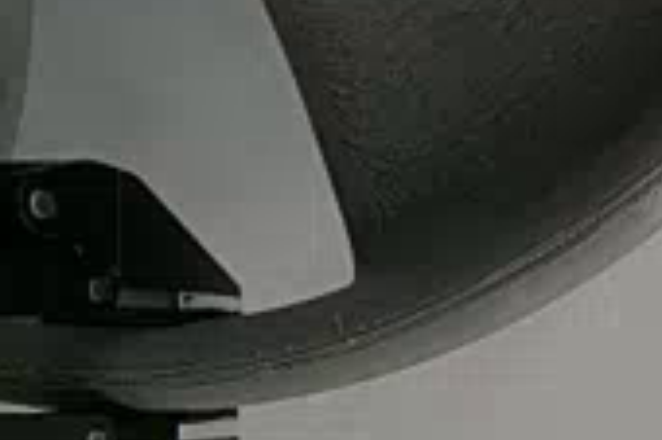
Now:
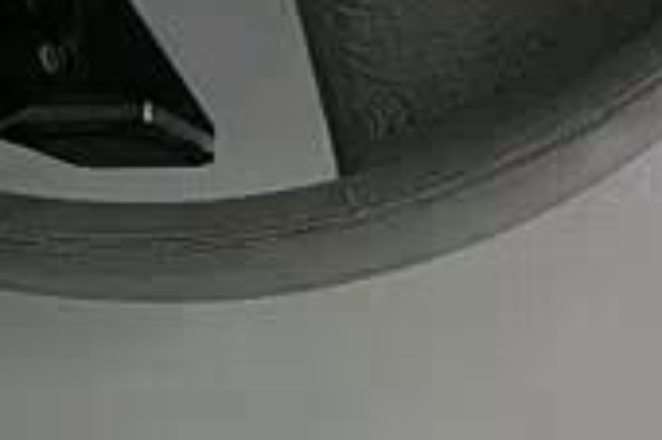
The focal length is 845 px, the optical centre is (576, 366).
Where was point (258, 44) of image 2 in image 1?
[240, 122]
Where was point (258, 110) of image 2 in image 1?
[238, 185]
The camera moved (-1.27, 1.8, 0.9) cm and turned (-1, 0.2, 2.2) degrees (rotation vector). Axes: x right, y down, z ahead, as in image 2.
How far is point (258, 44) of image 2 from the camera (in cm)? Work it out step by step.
Same point in image 1: (240, 122)
Lens distortion: small
Without the rotation = (240, 122) rotated by (1, -0.2, -2.2) degrees = (225, 119)
Disparity in y = 119 - 44 = 75 px
Pixels from centre = 119 - 366 = -247 px
Depth = (focal length * move down - pixels from centre * move ahead) / disparity = (845 * 1.8 - (-247) * 0.9) / 75 = (1521 - (-222.3)) / 75 = 1743.3 / 75 = 23.2 cm
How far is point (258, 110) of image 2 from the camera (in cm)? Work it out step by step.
Same point in image 1: (238, 185)
Lens distortion: small
Without the rotation = (238, 185) rotated by (1, -0.2, -2.2) degrees = (226, 183)
Disparity in y = 183 - 110 = 73 px
Pixels from centre = 183 - 366 = -183 px
Depth = (focal length * move down - pixels from centre * move ahead) / disparity = (845 * 1.8 - (-183) * 0.9) / 73 = (1521 - (-164.7)) / 73 = 1685.7 / 73 = 23.1 cm
